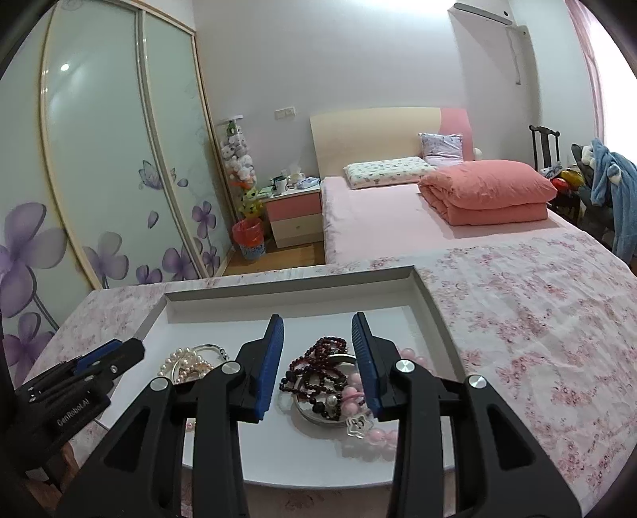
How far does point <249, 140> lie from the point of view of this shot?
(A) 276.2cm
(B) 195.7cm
B
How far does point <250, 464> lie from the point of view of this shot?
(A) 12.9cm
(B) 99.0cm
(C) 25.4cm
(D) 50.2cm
A
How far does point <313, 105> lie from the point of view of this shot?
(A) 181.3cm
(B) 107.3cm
A
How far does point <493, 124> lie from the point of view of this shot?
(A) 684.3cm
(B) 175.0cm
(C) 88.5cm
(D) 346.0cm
B
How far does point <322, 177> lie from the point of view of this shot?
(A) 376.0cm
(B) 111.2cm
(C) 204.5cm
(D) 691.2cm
C
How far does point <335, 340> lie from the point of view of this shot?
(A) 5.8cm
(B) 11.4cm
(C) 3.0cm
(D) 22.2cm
D
